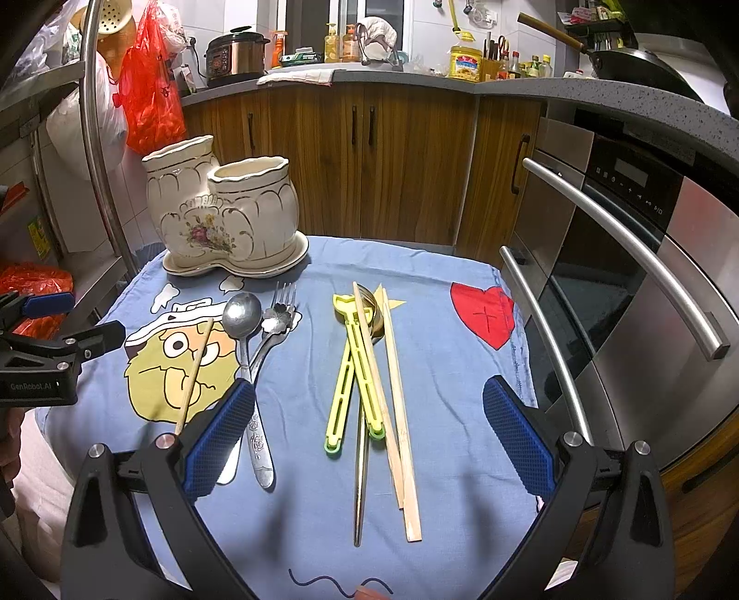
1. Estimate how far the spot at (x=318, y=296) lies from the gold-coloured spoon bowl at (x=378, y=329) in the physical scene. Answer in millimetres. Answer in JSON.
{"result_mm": 73}
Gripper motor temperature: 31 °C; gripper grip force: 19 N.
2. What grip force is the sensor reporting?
The reported grip force is 19 N.
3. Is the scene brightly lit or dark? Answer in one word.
Bright
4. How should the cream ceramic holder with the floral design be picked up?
Grip it gently but securely and keep it upright, since ceramic can chip or break if dropped.
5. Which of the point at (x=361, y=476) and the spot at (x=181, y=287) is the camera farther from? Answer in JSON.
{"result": "spot at (x=181, y=287)"}
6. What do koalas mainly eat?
Koalas mainly eat eucalyptus leaves.
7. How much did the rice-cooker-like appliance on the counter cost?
I can't tell what it cost from the photo.
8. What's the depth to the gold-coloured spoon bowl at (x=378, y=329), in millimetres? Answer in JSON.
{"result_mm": 236}
